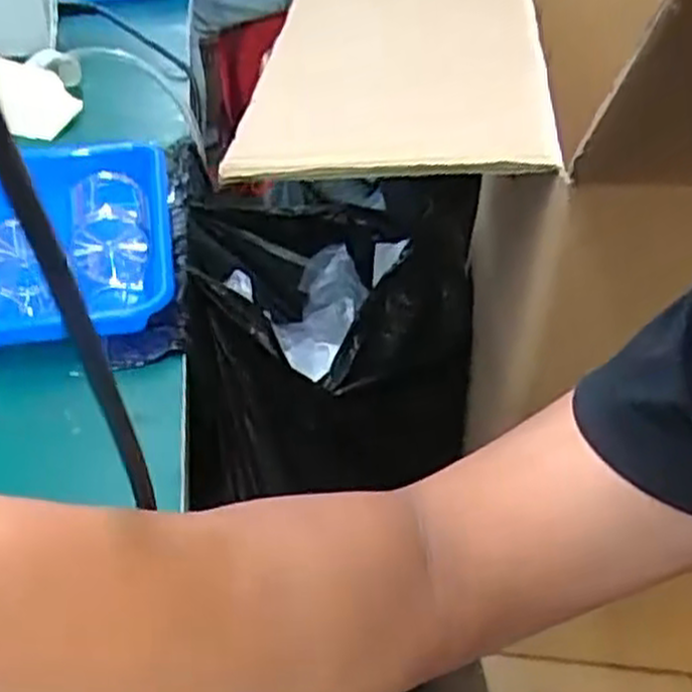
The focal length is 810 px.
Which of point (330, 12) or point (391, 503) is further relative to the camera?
point (330, 12)

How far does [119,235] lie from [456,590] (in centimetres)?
36.2

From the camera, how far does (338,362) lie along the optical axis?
67.8 cm

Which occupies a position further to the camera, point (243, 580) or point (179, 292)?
point (179, 292)

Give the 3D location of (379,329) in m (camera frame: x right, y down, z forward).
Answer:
(0.026, -0.011, 0.696)

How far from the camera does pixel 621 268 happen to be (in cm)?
43.4

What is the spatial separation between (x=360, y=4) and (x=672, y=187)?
0.379 m

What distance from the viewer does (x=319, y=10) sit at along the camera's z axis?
2.166 feet

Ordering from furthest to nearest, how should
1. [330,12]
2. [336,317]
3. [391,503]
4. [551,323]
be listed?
[336,317] > [330,12] > [551,323] > [391,503]

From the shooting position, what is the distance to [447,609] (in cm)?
29.0

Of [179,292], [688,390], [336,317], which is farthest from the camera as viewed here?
[336,317]

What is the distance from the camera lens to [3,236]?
0.529 metres

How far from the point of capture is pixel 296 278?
0.788 meters

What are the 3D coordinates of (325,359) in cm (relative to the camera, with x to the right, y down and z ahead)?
(-1.9, 1.3, 70.9)

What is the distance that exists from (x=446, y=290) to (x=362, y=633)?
500 millimetres

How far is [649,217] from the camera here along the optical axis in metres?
0.422

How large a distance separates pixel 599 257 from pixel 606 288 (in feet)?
0.060

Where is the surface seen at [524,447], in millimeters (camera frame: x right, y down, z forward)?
(62, 37, 295)

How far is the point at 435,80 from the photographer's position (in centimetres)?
82.0

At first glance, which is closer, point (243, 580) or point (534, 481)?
point (243, 580)

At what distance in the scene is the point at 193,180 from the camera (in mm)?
669

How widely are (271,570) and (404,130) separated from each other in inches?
27.82

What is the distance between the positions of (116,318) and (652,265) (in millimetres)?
301
